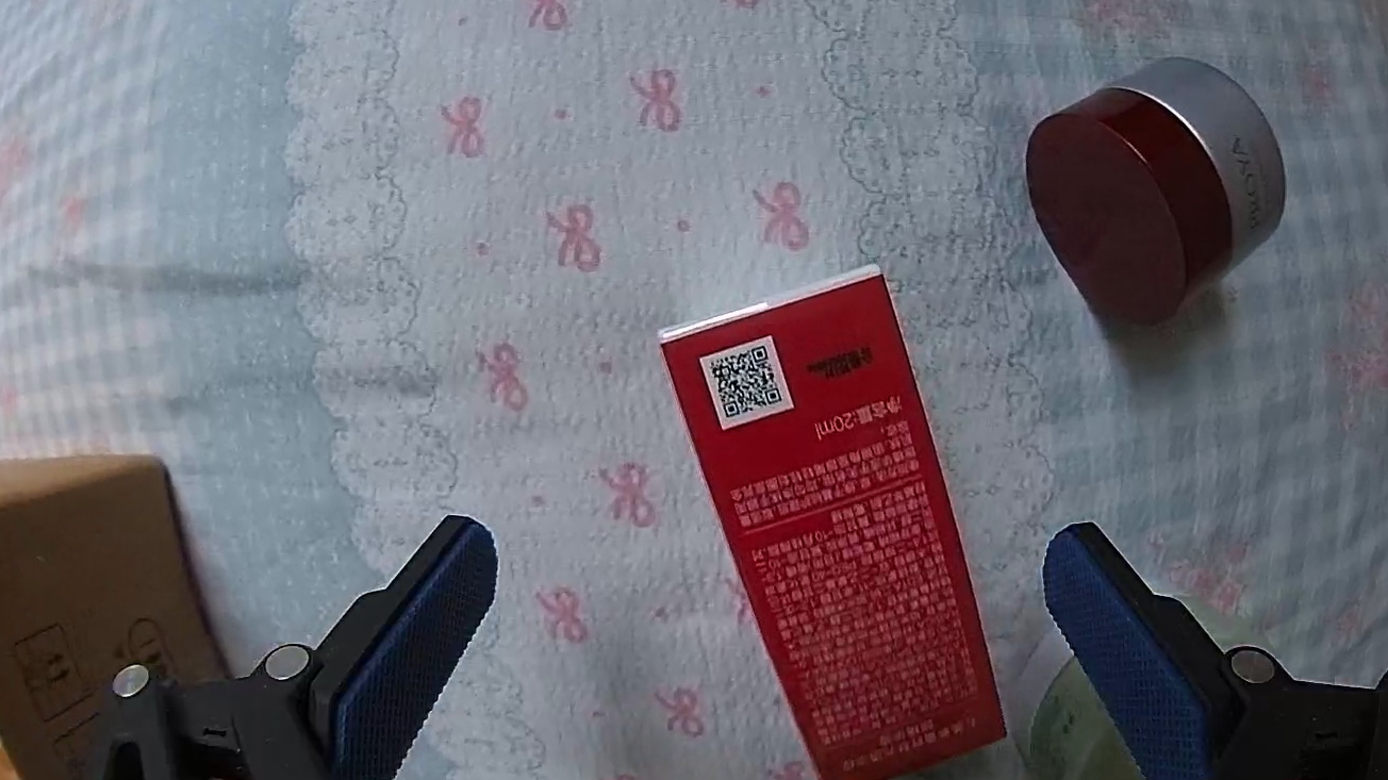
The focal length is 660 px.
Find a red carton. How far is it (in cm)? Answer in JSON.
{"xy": [838, 530], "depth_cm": 11.1}
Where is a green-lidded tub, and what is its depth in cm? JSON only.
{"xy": [1088, 753], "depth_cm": 11.6}
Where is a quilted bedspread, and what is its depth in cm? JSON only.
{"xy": [667, 9], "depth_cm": 14.3}
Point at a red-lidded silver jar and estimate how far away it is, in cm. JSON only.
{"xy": [1157, 189], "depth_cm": 10.9}
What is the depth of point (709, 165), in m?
0.145
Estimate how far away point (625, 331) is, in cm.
14.5
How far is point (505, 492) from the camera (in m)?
0.144
